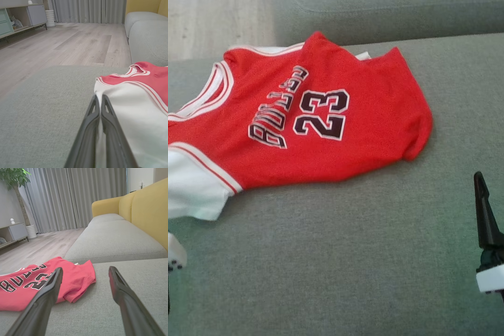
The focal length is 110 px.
How far does the pale wood-plank floor seen at <44, 47> lie from the point of view of this shot?
Roughly 171 centimetres from the viewpoint.
Depth reading at the surface at <100, 48>?
Roughly 155 centimetres.
In the actual world, the surface at <30, 55> is how far from the pale wood-plank floor seen at <44, 47>?
My estimate is 31 centimetres.
